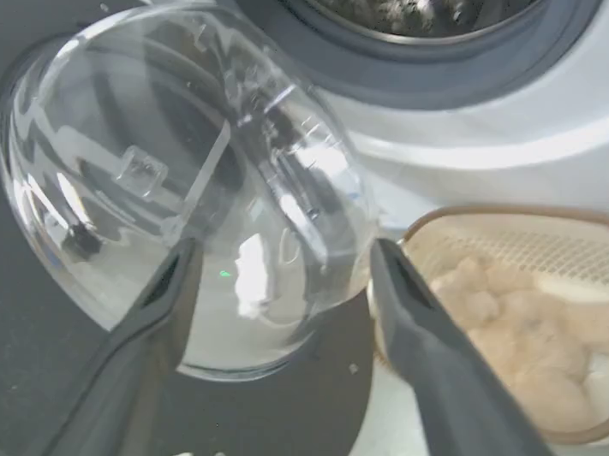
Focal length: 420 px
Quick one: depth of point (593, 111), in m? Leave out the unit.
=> 0.349
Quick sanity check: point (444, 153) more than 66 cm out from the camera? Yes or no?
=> no
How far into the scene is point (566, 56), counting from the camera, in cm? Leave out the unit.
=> 31.9
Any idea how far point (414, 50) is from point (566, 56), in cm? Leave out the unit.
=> 16.3
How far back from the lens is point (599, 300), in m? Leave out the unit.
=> 0.505
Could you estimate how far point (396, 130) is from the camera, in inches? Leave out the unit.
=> 20.0
